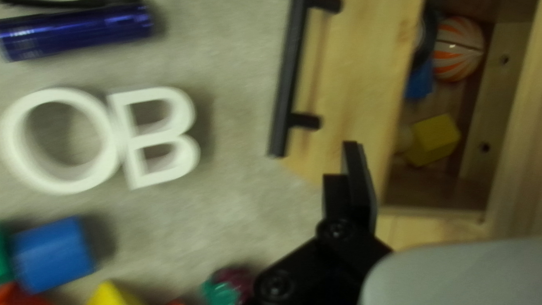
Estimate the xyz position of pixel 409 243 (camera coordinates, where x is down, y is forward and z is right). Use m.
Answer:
(0.066, 0.294, 0.101)

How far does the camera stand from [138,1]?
279 millimetres

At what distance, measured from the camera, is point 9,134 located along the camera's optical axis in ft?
0.816

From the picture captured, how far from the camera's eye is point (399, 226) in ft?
0.995

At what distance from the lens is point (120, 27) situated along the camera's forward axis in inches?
10.66

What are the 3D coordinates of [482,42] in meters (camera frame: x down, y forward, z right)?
(-0.094, 0.339, 0.181)

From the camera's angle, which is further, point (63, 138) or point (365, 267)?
point (63, 138)

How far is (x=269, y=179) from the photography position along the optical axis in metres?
0.361

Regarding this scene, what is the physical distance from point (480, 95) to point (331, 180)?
285mm

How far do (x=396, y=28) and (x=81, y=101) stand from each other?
0.616 feet

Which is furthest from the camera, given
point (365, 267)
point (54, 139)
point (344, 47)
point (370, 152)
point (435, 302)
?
point (54, 139)

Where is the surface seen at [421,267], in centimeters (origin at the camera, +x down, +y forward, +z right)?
(2.1, 7.5, 2.8)

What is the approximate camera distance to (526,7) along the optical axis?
0.287 m

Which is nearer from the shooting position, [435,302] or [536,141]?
[435,302]

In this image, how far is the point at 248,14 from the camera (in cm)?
32.1

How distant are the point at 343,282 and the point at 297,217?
279mm

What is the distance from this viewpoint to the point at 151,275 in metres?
0.342

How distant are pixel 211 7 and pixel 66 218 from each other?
181 millimetres

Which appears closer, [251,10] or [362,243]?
[362,243]

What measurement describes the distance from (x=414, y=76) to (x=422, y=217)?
14.8 centimetres

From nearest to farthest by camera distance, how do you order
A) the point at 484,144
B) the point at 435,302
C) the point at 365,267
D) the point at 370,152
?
the point at 435,302 → the point at 365,267 → the point at 370,152 → the point at 484,144

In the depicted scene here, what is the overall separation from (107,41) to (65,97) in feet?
0.156

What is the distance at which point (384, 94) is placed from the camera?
21.0 cm
